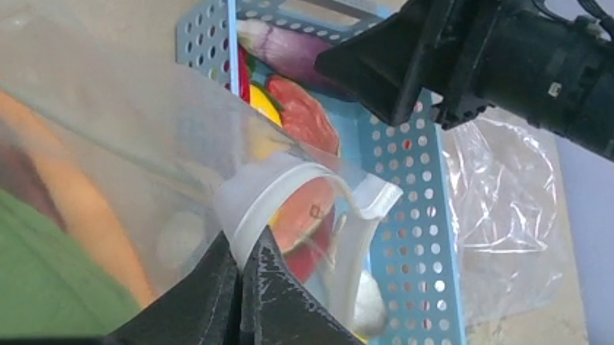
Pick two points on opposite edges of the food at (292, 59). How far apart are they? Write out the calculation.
Real size ≈ 3.7 cm
Opposite edges: (286, 76), (303, 32)
Size in pixels = √((303 - 286)² + (76 - 32)²) = 47 px
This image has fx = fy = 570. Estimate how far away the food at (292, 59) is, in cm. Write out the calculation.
Depth = focal length × real size / size in pixels = 570 × 3.7 / 47 = 44.9 cm
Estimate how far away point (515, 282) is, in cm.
64.3
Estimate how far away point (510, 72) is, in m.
0.301
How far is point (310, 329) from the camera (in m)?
0.080
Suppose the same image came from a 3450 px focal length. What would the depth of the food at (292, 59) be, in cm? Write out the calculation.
Depth = focal length × real size / size in pixels = 3450 × 3.7 / 47 = 271.6 cm
